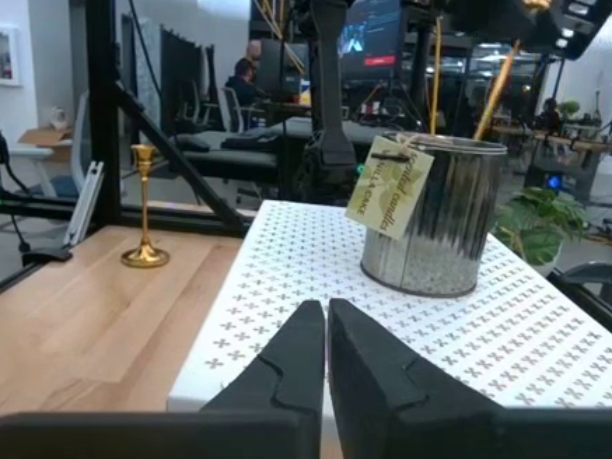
- Camera distance of the surface at x=608, y=168 in m? Just the number.
= 4.035
- Camera distance of the surface at x=175, y=31 in m? Just the number.
= 4.914
- Camera distance of the surface at x=544, y=323 in m? Just the number.
= 0.250
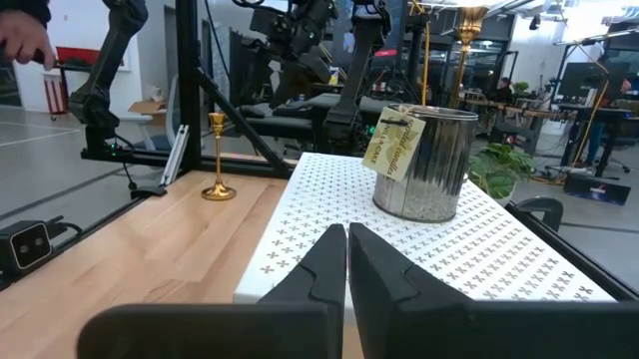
- Camera distance of the surface at x=555, y=113 in m? Just the number.
= 3.535
- Camera distance of the surface at x=602, y=278 in m? Just the number.
= 0.436
- Camera distance of the surface at x=378, y=42 in m? Just the number.
= 0.768
